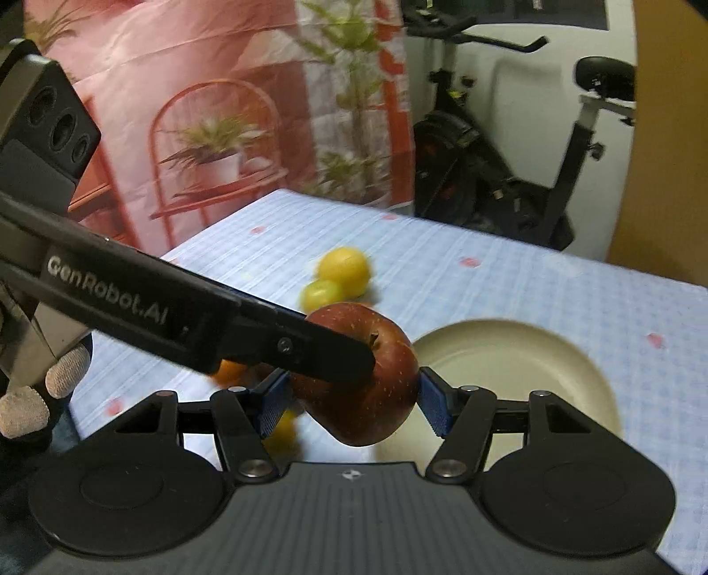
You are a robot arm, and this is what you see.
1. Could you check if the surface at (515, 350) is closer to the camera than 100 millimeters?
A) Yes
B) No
B)
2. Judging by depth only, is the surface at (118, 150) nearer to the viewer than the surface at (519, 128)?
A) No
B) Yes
B)
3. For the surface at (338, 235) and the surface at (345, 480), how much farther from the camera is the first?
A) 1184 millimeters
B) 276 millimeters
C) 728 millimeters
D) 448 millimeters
D)
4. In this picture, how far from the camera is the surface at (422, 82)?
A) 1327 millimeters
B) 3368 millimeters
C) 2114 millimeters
A)
